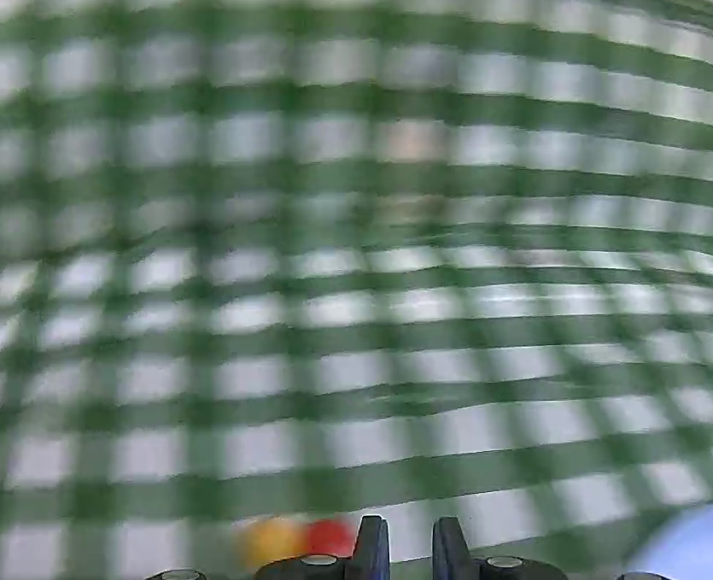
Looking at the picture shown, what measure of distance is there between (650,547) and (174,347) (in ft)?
1.028

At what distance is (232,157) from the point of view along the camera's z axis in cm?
45.3

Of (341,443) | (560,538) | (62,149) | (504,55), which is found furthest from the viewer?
(504,55)

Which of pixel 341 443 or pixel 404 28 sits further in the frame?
pixel 404 28

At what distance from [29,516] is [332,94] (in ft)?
1.116

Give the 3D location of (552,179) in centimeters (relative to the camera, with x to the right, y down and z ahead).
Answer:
(16.4, -9.7, 51.6)

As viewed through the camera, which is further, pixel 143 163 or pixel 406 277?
pixel 406 277

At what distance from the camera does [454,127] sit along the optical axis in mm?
481

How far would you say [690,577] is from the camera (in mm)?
283

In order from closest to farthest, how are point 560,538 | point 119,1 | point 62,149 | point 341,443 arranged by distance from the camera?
point 560,538 < point 341,443 < point 119,1 < point 62,149

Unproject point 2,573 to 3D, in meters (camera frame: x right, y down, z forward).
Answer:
(-0.177, 0.129, 0.252)

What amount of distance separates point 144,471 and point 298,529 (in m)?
0.091

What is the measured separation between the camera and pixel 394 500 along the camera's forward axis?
322 mm

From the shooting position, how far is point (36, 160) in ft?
1.347

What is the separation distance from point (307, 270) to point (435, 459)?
187mm

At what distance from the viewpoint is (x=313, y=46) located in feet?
1.402

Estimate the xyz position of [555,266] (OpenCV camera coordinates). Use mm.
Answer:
(164, -22, 509)

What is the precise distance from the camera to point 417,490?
32.8 cm

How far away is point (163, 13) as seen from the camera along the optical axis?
0.391m

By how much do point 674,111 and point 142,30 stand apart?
0.444m

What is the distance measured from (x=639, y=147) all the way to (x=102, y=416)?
1.567 ft

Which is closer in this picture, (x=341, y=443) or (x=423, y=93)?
(x=341, y=443)

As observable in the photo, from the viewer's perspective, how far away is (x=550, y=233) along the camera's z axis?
54.5cm
